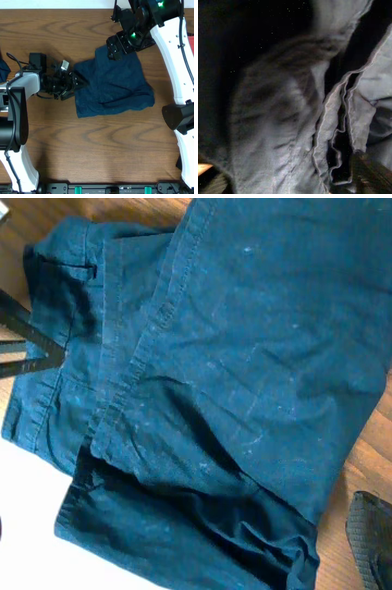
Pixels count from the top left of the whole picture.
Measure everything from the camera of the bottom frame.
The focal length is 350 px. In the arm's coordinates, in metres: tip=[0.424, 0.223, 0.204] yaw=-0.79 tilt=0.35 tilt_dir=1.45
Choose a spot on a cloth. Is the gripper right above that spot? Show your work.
Cloth: at (263, 339)
Going straight down, the gripper lands at: (227, 396)
Offset right in the image ~ 0.027 m
Offset up in the image ~ 0.046 m
Image right, in the arm's axes = (cos(yaw), sin(yaw)) = (cos(-0.79), sin(-0.79)) = (0.704, -0.710)
Image up, in the arm's axes = (-sin(yaw), cos(yaw)) = (0.710, 0.704)
Move = offset right * image right + offset up * image up = 0.027 * (0.704, -0.710) + 0.046 * (0.710, 0.704) = (0.052, 0.013) m
Target = tip + move = (0.424, 0.223) + (0.052, 0.013) = (0.476, 0.236) m
Length of the move = sqrt(0.052**2 + 0.013**2) = 0.054 m
Lined up (within 0.02 m)? 0.054 >= 0.02, so no
